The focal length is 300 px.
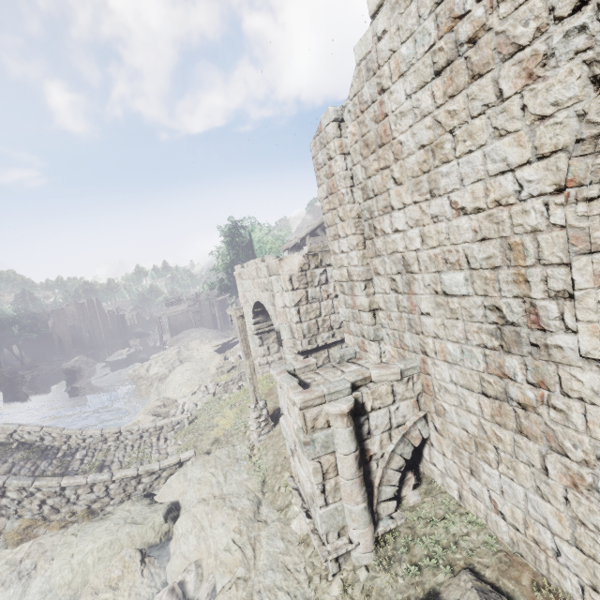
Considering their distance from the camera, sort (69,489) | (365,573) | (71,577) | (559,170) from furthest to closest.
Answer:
(69,489) > (71,577) > (365,573) > (559,170)

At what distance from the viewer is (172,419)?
14.4 m

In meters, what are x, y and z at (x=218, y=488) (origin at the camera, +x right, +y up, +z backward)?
(-2.48, -5.78, -9.17)

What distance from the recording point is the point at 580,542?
3.88 m

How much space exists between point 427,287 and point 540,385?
2.22 m

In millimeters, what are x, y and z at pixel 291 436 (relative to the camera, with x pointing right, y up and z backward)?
(-200, -3069, -6750)

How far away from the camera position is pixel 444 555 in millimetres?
5246

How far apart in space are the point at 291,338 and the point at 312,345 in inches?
40.1

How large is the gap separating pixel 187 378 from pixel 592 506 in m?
21.9

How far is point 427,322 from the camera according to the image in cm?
572

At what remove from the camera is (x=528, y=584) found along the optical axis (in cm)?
446

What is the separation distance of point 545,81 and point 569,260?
1.99 m

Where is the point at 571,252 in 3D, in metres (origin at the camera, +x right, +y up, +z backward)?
(3.06, 0.53, -3.38)

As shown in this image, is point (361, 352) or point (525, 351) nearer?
point (525, 351)

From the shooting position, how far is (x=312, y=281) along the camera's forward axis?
11.5m

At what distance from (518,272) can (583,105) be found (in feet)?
6.11

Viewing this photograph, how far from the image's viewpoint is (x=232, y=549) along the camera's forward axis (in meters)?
7.05

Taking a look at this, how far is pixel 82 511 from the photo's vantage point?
9.80 metres

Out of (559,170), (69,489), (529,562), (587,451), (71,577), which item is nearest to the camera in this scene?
(559,170)

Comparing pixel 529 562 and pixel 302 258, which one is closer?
pixel 529 562

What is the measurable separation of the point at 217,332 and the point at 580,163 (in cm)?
4105

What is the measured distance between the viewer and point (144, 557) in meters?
7.71

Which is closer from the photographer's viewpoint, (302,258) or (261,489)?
(261,489)
